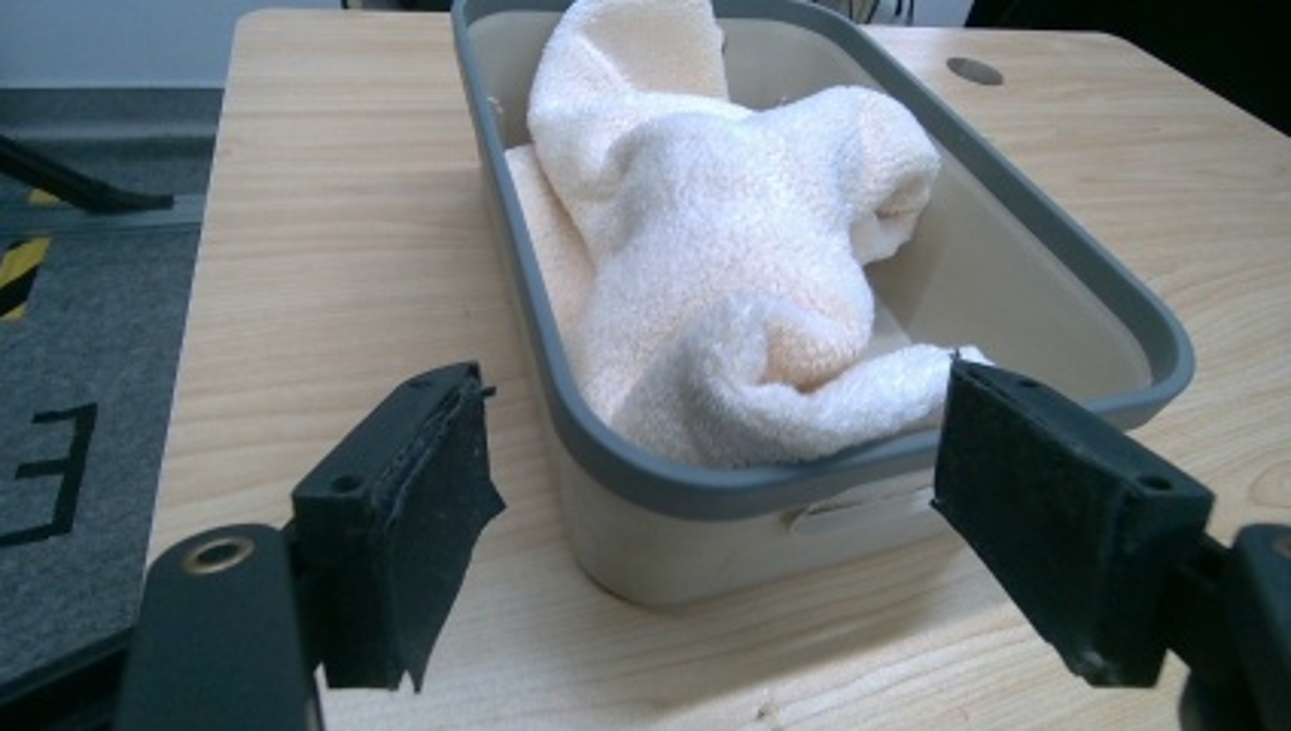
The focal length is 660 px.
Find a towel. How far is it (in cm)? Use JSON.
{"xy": [732, 260], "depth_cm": 18.0}
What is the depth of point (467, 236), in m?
0.315
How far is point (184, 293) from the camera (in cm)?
101.9
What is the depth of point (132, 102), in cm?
122.2
